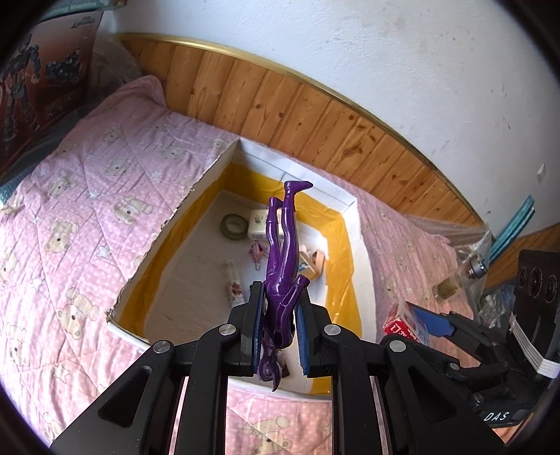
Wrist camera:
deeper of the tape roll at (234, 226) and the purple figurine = tape roll
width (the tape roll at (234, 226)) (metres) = 0.047
